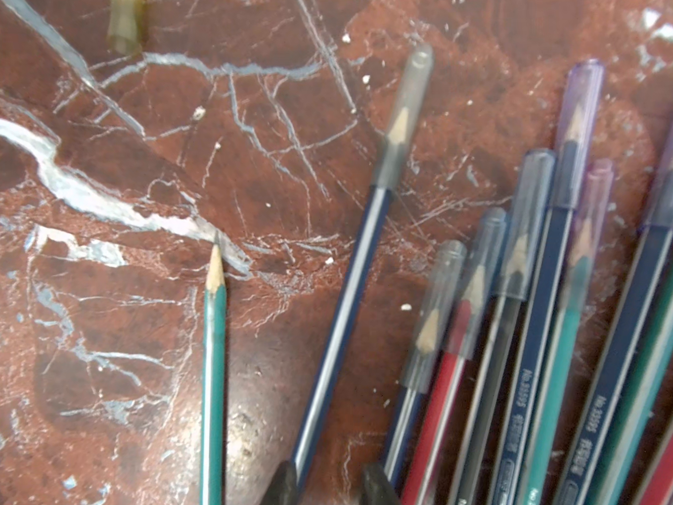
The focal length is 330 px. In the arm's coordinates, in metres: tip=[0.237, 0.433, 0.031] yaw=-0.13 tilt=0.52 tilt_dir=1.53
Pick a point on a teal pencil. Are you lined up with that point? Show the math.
Teal pencil: at (213, 336)
Where the gripper would land: (332, 447)
Error right in the picture ≈ -0.041 m
Error up in the picture ≈ 0.035 m
Picture right, in the arm's axes = (cos(yaw), sin(yaw)) = (cos(-0.13), sin(-0.13)) = (0.992, -0.130)
Picture up, in the arm's axes = (-sin(yaw), cos(yaw)) = (0.130, 0.992)
Move = error right × picture right + error up × picture up = -0.041 × (0.992, -0.130) + 0.035 × (0.130, 0.992) = (-0.036, 0.040) m
Goal = tip + move = (0.237, 0.433) + (-0.036, 0.040) = (0.201, 0.473) m
Length of the move = √((-0.036)² + 0.040²) = 0.054 m
Lined up (within 0.02 m)? 0.054 ≥ 0.02, so no
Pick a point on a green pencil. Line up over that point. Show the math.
Green pencil: at (655, 342)
Where the gripper would land: (332, 447)
Error right in the picture ≈ 0.103 m
Error up in the picture ≈ 0.035 m
Picture right, in the arm's axes = (cos(yaw), sin(yaw)) = (cos(-0.13), sin(-0.13)) = (0.992, -0.130)
Picture up, in the arm's axes = (-sin(yaw), cos(yaw)) = (0.130, 0.992)
Move = error right × picture right + error up × picture up = 0.103 × (0.992, -0.130) + 0.035 × (0.130, 0.992) = (0.107, 0.021) m
Goal = tip + move = (0.237, 0.433) + (0.107, 0.021) = (0.344, 0.454) m
Length of the move = √(0.107² + 0.021²) = 0.109 m
Already lined up (within 0.02 m)? 0.109 ≥ 0.02, so no
